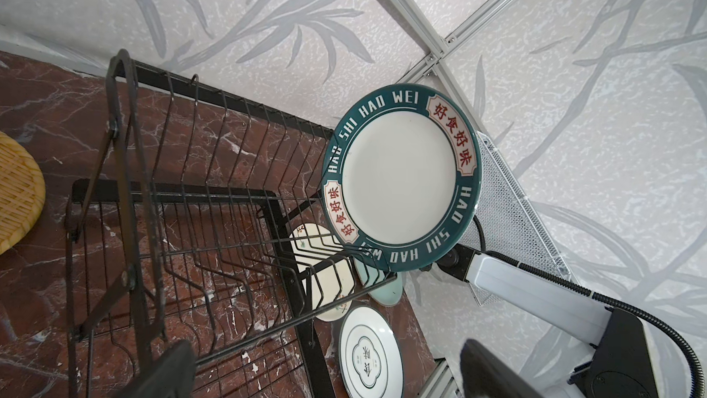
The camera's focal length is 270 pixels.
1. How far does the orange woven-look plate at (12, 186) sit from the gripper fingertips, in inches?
16.1in.
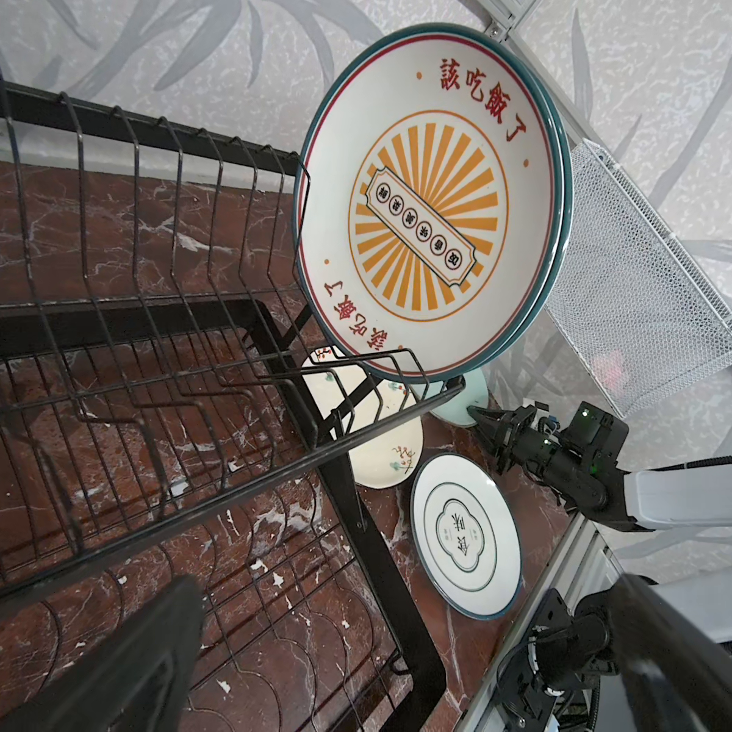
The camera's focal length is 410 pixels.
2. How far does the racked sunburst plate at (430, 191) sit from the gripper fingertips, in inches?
9.2in.
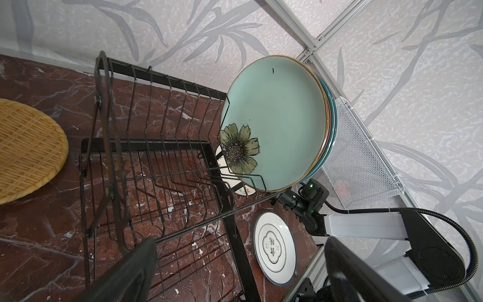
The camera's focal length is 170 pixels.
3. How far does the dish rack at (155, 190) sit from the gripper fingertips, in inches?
14.5in.
